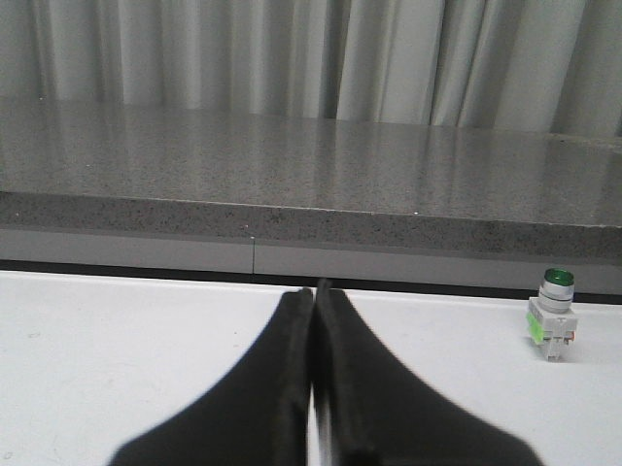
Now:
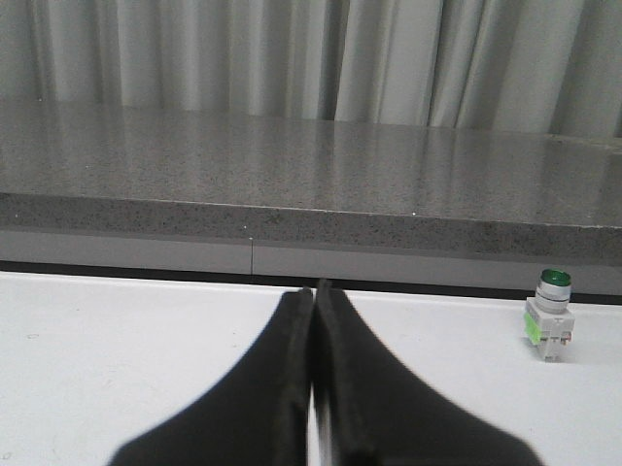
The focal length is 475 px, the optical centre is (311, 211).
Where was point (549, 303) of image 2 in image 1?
[552, 303]
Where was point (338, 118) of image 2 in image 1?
[340, 117]
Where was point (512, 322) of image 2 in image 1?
[515, 322]
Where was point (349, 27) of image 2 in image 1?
[350, 26]
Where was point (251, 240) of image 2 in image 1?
[252, 239]
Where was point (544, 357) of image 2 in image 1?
[547, 357]
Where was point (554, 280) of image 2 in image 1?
[557, 279]
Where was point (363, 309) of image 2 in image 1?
[364, 308]
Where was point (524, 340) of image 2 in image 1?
[527, 339]
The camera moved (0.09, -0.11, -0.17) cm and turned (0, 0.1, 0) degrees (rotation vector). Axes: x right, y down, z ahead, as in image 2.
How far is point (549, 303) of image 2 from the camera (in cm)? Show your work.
Match in image 1: (552, 303)
Lens distortion: small
Corrected for the turn = (552, 303) rotated by (0, -0.1, 0) degrees = (551, 303)
Disparity in x = 551 − 549 = 2 px, too small to triangulate
Estimated depth ≈ 43.1 cm
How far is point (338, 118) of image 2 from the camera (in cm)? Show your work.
Match in image 1: (340, 117)
Lens distortion: small
Corrected for the turn = (340, 117) rotated by (0, -0.1, 0) degrees = (339, 117)
Disparity in x = 339 − 338 = 1 px, too small to triangulate
Estimated depth ≈ 110.7 cm
